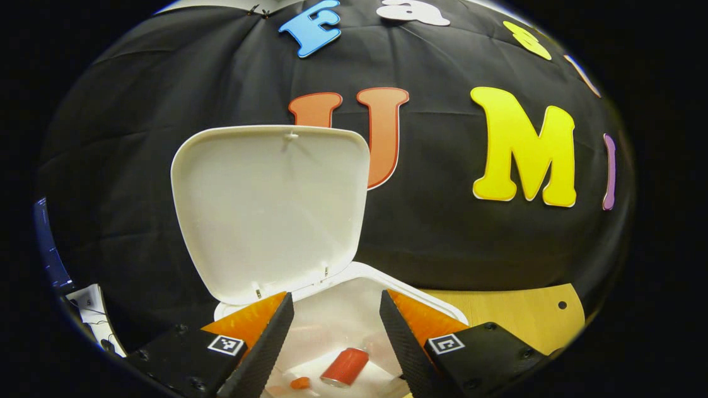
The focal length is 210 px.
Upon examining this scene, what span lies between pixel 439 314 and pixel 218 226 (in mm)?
174

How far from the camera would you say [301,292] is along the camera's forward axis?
0.210 m

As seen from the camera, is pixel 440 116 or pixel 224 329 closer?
pixel 224 329

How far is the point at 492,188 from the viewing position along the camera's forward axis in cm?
37.7

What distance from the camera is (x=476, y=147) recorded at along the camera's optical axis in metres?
0.372

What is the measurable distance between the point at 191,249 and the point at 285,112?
0.512 meters

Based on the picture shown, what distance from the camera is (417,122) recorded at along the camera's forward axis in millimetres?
407

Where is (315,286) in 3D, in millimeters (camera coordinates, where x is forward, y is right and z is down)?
(224, -47, 123)

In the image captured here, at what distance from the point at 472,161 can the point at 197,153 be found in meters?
0.466

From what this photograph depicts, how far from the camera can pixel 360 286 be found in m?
0.256

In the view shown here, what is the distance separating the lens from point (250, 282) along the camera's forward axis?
6.61 inches

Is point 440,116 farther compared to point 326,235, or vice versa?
point 440,116

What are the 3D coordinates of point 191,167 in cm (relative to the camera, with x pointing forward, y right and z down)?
(10.3, -11.0, -2.7)

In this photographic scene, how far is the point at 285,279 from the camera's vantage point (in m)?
0.200

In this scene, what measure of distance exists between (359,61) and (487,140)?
0.388 meters

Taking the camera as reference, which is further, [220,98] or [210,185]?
[220,98]

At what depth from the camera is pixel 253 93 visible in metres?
0.503

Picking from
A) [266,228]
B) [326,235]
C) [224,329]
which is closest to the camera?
[224,329]

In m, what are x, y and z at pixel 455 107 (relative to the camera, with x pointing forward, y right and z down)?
(0.368, 0.229, -0.235)

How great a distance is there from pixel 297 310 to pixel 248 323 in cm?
15.1

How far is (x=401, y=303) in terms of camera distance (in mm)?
116

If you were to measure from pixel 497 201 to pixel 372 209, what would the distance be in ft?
1.003

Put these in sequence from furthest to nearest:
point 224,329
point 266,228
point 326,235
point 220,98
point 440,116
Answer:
point 220,98
point 440,116
point 326,235
point 266,228
point 224,329
